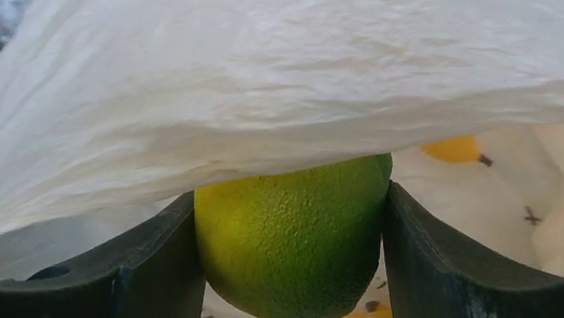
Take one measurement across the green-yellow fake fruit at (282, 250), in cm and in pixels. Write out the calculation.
True span: about 4.9 cm
Opposite edges: (203, 265), (381, 233)
Apparent span = sqrt((381 - 203)^2 + (265 - 233)^2) = 181 px
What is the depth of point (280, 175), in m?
0.104
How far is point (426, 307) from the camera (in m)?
0.078
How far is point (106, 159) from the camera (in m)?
0.101
